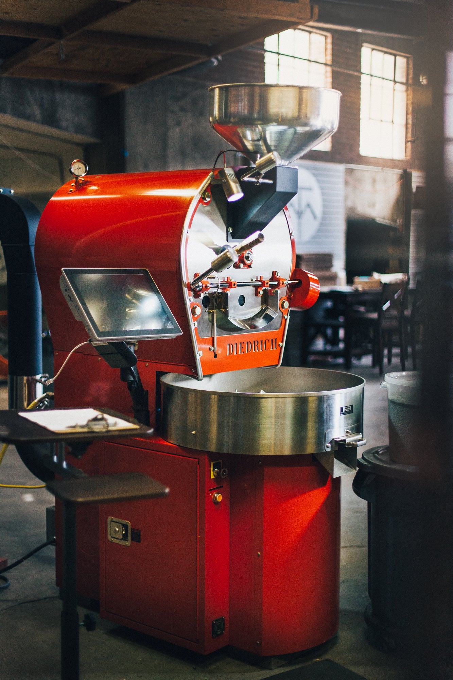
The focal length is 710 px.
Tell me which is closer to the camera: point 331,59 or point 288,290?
point 288,290

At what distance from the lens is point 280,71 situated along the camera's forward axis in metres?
10.3

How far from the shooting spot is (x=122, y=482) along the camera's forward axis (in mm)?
1661

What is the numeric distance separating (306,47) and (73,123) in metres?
5.15

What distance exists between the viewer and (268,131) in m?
2.30

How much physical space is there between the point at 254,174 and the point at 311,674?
1617 mm

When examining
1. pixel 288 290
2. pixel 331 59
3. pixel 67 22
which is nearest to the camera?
pixel 288 290

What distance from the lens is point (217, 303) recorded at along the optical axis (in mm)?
2438

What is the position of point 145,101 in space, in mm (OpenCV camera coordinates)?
(-881, -2593, 7699)

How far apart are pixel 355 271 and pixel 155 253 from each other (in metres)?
9.65

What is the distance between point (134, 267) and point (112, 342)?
0.33 metres

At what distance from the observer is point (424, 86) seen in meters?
0.71

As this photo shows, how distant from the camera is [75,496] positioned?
155 cm

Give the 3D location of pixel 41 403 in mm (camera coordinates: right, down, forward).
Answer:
(-740, 254, 2828)

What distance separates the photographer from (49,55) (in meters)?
4.87

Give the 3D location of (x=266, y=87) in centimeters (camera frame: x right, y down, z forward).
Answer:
(13, -80, 223)

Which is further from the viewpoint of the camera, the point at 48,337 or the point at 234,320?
the point at 48,337

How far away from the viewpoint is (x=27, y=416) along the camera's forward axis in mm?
1805

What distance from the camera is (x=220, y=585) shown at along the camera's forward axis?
2381 millimetres

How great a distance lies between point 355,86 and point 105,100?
18.9ft

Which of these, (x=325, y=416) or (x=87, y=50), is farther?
(x=87, y=50)

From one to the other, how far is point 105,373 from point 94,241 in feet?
1.64

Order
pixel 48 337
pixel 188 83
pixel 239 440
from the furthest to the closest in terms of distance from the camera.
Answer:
pixel 188 83 → pixel 48 337 → pixel 239 440
